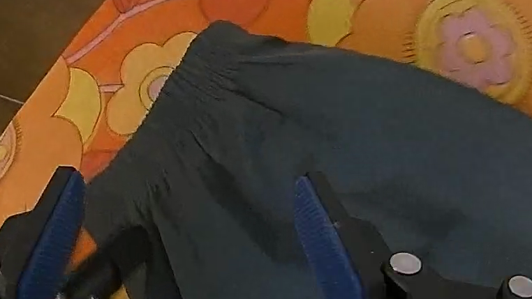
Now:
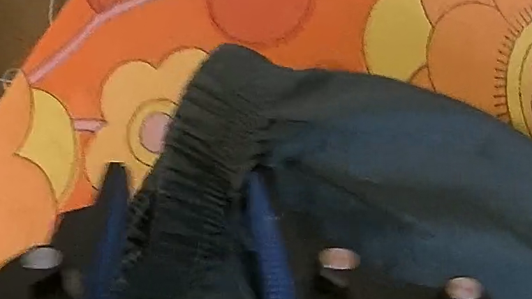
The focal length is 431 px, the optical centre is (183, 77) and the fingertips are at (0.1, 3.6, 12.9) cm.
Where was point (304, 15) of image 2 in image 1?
[265, 7]
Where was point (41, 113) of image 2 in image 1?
[75, 84]
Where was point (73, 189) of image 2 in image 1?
[96, 134]
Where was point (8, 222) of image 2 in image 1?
[42, 167]
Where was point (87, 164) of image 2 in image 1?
[108, 115]
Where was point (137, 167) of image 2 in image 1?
[141, 112]
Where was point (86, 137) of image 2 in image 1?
[108, 97]
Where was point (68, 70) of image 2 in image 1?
[97, 53]
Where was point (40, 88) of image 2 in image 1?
[75, 67]
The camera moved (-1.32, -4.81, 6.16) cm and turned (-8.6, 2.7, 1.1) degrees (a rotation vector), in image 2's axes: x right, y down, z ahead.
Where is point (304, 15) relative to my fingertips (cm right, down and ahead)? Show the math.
Match in image 1: (265, 7)
Lens distortion: small
With the camera's turn undone = (265, 7) rotated by (8.6, -2.7, -1.1) degrees = (245, -62)
Shift in y = -62 - 15 = -77 px
Pixels from centre = -62 - 77 = -139 px
Depth = (focal length * move down - pixels from centre * move ahead) / shift = (431 * (-4.81) - (-139) * 6.16) / (-77) = (-2073.11 - (-856.24)) / (-77) = -1216.87 / (-77) = 15.8 cm
Right of the camera ≈ 4.6 cm
Down from the camera ≈ -2.3 cm
Offset = (right, down, depth) - fingertips = (4.6, -2.3, 15.8) - (0.1, 3.6, 12.9) = (4.5, -5.9, 2.9) cm
Between the fingers? no
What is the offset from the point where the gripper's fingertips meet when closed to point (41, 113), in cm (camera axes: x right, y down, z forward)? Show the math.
Match in image 1: (75, 84)
Lens distortion: small
With the camera's turn undone = (75, 84) rotated by (8.6, -2.7, -1.1) degrees = (52, 21)
Shift in y = 21 - 113 = -92 px
Pixels from centre = 21 - 77 = -56 px
Depth = (focal length * move down - pixels from centre * move ahead) / shift = (431 * (-4.81) - (-56) * 6.16) / (-92) = (-2073.11 - (-344.96)) / (-92) = -1728.15 / (-92) = 18.8 cm
Right of the camera ≈ -6.4 cm
Down from the camera ≈ 1.7 cm
Offset = (right, down, depth) - fingertips = (-6.4, 1.7, 18.8) - (0.1, 3.6, 12.9) = (-6.5, -1.9, 5.9) cm
Between the fingers? no
